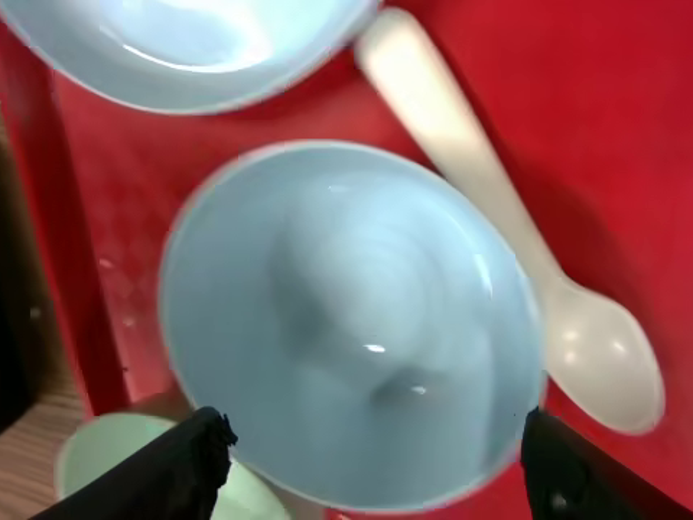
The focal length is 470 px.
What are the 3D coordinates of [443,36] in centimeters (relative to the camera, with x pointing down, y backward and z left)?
(-7.1, -14.7, -3.1)

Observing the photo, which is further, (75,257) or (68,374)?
(68,374)

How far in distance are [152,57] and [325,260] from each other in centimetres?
10.0

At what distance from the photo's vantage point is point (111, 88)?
17.1 centimetres

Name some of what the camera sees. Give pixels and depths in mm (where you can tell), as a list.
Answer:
- light blue bowl (348, 325): 172 mm
- white spoon (493, 217)

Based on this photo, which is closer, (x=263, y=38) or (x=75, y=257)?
(x=263, y=38)

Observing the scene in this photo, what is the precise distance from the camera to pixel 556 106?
14.2cm

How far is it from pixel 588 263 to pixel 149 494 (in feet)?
0.464

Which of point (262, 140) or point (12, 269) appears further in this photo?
point (12, 269)

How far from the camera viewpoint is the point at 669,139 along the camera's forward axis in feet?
0.441

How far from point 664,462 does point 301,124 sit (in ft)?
0.593

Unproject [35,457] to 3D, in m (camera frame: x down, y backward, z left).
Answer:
(0.120, -0.294, 0.189)

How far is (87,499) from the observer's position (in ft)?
0.199

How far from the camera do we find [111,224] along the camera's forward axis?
8.46 inches

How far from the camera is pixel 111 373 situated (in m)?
0.238

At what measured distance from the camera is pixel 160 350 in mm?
227

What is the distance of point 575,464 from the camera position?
69 mm

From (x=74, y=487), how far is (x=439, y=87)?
211 mm
